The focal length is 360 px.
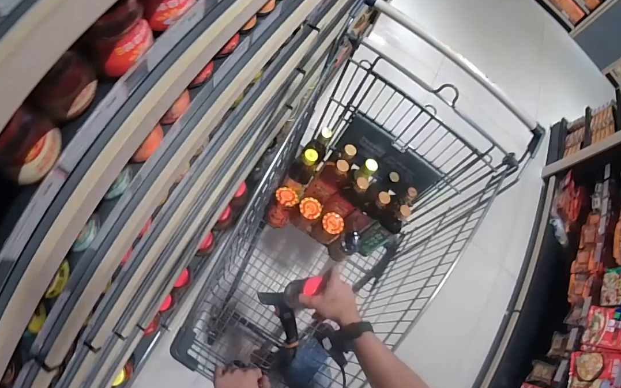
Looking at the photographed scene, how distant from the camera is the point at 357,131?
86.6 cm

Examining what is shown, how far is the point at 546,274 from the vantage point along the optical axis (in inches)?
64.92

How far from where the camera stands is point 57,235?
0.857ft

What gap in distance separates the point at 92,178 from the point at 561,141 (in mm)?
2609

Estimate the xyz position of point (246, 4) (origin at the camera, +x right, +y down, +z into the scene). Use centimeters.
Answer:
(-6.7, -22.7, 37.4)

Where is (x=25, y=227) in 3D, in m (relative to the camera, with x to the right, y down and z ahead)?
(-0.248, 0.024, 0.237)

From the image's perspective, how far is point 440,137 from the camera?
2.527ft

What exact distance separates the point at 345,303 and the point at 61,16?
608 mm

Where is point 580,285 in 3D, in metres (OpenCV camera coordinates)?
(1.382, 0.403, 1.361)

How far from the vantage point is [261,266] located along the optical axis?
0.956 m

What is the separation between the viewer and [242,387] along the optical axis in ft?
1.834

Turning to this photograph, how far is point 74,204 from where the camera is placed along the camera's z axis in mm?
271

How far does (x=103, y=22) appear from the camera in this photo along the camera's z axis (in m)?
0.237

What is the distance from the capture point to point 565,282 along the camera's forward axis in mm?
1617
